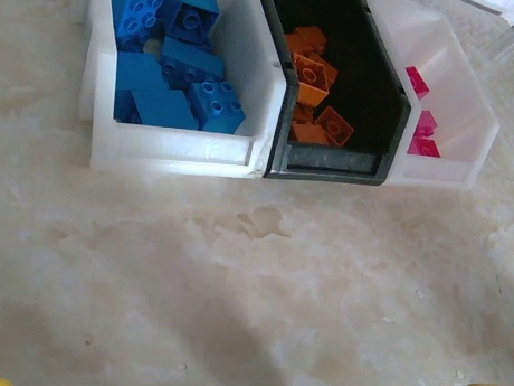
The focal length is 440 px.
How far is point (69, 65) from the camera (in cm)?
31.7
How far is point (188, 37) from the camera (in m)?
0.34
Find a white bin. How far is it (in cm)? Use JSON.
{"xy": [123, 146], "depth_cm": 26.4}
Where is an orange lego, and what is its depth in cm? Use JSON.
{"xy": [336, 128], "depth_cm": 38.3}
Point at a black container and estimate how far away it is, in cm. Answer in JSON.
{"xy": [367, 94], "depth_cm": 37.6}
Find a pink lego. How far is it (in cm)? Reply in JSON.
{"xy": [428, 125], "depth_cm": 43.5}
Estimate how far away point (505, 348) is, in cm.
40.4
